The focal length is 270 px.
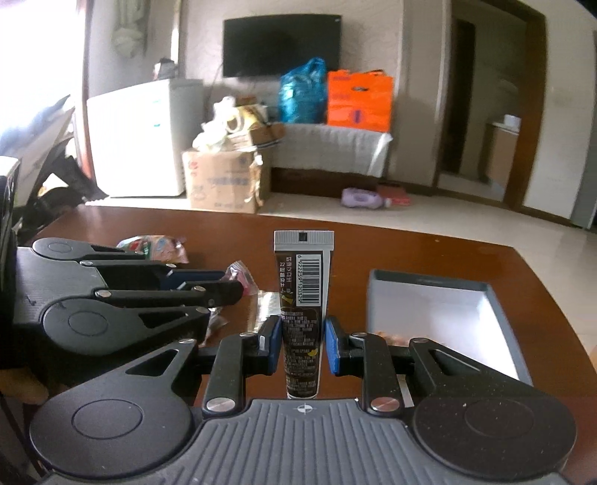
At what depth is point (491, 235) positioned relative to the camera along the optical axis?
179.6 cm

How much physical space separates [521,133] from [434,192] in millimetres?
1339

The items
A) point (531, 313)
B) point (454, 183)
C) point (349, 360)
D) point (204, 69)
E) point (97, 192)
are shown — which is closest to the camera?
point (349, 360)

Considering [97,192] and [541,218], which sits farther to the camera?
[541,218]

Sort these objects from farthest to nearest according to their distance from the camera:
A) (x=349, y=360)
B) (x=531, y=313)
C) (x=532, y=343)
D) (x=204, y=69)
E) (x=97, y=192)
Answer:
(x=204, y=69) → (x=97, y=192) → (x=531, y=313) → (x=532, y=343) → (x=349, y=360)

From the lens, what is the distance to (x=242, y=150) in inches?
62.69

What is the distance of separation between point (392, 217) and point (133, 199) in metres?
2.126

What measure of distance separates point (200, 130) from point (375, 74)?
1557mm

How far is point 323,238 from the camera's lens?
0.361 ft

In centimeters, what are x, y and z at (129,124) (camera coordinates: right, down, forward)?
(-140.6, -104.9, 174.7)

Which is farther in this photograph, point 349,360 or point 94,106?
point 94,106

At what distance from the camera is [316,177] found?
80.73 inches

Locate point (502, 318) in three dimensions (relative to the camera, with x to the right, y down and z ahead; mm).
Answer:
(258, 82, 289)

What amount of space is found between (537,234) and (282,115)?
2.485 m

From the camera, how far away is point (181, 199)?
200.5 centimetres

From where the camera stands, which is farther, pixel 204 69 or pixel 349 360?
pixel 204 69

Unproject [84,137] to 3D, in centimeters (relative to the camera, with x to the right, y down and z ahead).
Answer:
(-205.0, -110.1, 183.5)

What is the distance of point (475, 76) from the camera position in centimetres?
271.2

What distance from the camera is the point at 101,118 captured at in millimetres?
1726

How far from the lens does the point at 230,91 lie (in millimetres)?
2191

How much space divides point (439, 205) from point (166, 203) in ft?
7.398

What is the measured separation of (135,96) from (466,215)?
112.66 inches

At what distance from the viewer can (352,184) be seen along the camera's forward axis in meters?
2.035
